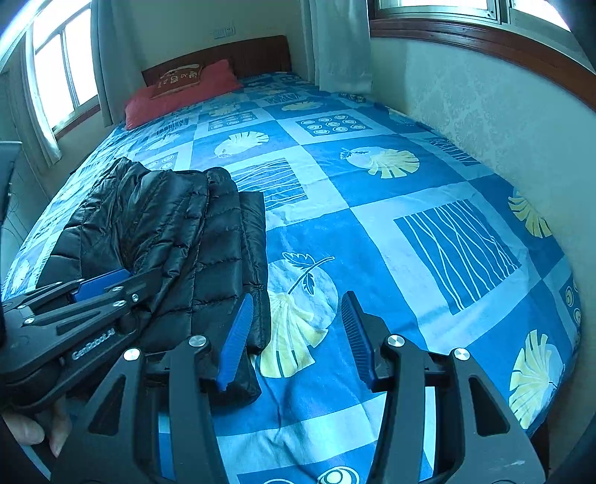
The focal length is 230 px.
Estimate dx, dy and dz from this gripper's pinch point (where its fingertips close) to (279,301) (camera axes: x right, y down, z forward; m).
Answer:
(-0.019, 0.024, 0.093)

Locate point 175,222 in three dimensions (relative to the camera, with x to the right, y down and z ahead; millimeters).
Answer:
(-118, -17, 198)

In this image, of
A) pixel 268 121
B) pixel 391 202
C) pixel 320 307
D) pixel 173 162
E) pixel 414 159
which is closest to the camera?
pixel 320 307

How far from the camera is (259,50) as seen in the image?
4.223ft

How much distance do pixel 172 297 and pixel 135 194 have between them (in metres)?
0.114

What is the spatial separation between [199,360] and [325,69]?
0.802 meters

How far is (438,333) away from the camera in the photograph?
0.578 ft

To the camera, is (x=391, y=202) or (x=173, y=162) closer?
(x=391, y=202)

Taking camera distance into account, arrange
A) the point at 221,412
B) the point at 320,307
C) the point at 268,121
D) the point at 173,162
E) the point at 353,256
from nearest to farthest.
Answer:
the point at 221,412 < the point at 320,307 < the point at 353,256 < the point at 173,162 < the point at 268,121

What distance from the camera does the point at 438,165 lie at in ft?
1.163

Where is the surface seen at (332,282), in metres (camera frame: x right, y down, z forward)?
(0.035, 0.043, 0.231)

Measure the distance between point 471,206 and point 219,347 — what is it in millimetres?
370

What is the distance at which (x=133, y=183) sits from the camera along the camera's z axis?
0.635 ft

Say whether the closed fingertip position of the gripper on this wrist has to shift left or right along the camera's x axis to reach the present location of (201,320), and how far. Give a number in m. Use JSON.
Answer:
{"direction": "left", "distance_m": 0.073}

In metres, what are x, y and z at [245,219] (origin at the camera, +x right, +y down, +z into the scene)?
(-0.060, -0.024, 0.255)

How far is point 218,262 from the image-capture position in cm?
18.9

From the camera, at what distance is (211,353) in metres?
0.069

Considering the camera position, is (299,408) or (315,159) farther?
(315,159)

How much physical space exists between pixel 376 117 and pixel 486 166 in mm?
330

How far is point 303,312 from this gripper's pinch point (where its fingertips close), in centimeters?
8.9

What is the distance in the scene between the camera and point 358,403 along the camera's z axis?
0.146m

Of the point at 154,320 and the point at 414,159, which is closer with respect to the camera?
the point at 154,320

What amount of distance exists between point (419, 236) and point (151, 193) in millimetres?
305

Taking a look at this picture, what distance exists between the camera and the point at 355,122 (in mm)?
525

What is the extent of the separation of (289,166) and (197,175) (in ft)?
0.587

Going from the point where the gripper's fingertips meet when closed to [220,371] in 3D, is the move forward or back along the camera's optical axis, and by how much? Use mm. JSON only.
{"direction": "back", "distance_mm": 67}

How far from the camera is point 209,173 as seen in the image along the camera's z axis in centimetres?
28.9
